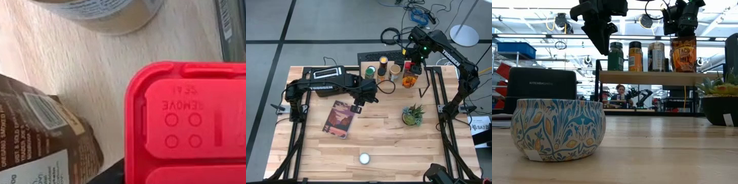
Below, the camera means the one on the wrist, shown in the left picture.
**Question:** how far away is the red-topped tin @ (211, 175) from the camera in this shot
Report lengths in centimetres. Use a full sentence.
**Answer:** In camera coordinates, the red-topped tin @ (211, 175) has a depth of 8.0 cm.

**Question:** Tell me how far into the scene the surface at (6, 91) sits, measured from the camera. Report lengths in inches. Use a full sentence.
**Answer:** From where the picture was taken, the surface at (6, 91) is about 5.0 in away.

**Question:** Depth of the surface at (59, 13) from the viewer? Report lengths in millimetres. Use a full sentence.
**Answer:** Relative to the camera, the surface at (59, 13) sits at a depth of 131 mm.

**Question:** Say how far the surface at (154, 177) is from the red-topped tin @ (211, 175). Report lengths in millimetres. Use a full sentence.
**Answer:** From the surface at (154, 177) to the red-topped tin @ (211, 175) it is 14 mm.

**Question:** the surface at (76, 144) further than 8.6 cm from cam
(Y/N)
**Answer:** Y.

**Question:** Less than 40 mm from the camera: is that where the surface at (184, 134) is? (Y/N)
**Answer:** N.

